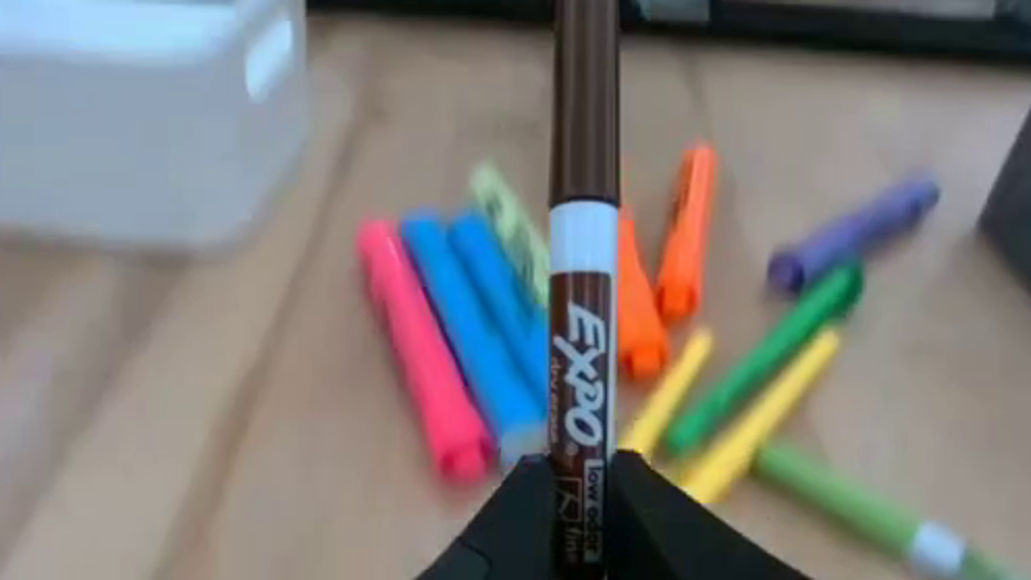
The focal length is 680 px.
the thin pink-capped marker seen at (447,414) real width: 1.6 centimetres
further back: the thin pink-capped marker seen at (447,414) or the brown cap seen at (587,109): the thin pink-capped marker
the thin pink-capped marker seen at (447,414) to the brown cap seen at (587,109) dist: 11.5 centimetres
